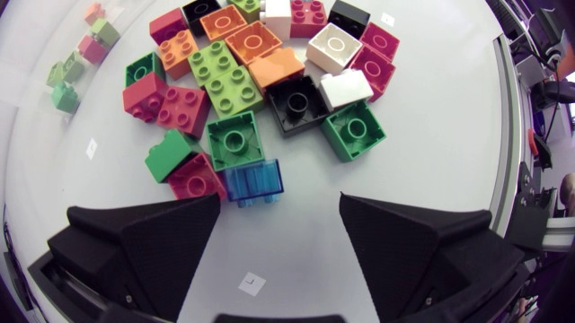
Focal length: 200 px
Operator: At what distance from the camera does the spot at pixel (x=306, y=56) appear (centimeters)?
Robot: approx. 14.9 cm
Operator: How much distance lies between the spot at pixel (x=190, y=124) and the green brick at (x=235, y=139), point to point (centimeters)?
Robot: approx. 3.3 cm
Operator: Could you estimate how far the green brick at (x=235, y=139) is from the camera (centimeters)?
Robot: approx. 12.9 cm
